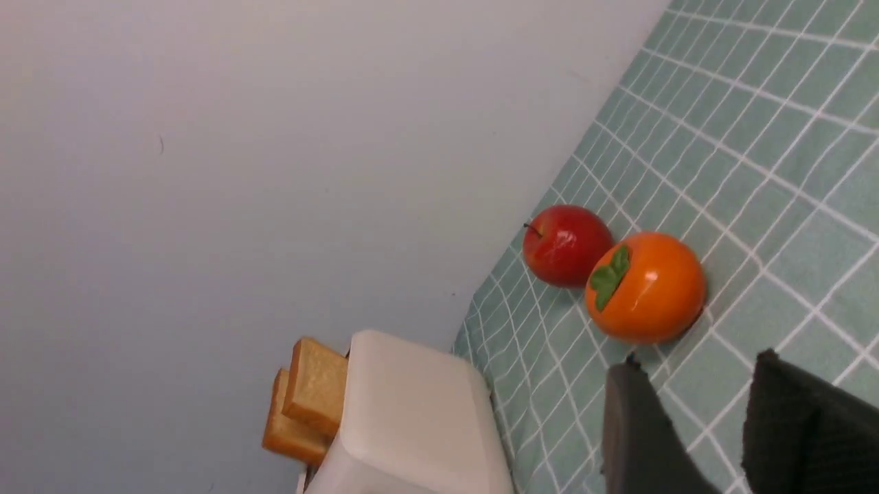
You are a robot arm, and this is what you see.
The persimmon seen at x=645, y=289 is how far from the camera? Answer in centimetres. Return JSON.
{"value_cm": 41}
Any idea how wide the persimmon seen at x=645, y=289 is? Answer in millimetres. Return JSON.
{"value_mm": 81}
